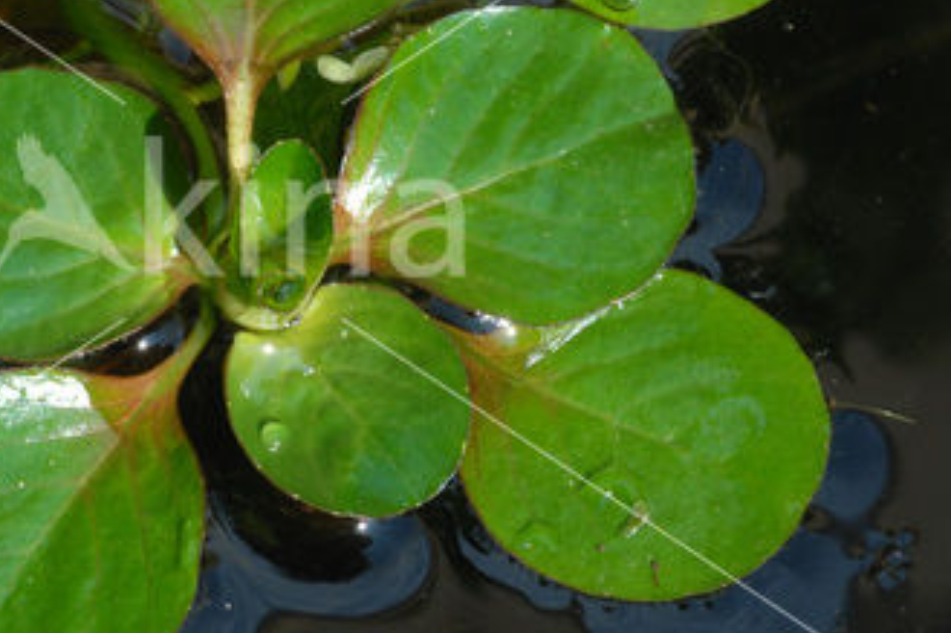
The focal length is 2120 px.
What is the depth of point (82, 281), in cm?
13.9
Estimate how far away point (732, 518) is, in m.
0.140
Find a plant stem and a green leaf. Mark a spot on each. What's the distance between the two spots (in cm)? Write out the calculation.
Plant stem: at (117, 36), depth ≈ 15.3 cm
Green leaf: at (646, 443), depth ≈ 14.2 cm
Gap in the image plane ≈ 4.6 cm
Depth gap = 15.3 - 14.2 = 1.1 cm
Straight-line distance = sqrt(gap in the image plane^2 + depth gap^2) = sqrt(4.6^2 + 1.1^2) = 4.7 cm
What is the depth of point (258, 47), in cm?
14.5
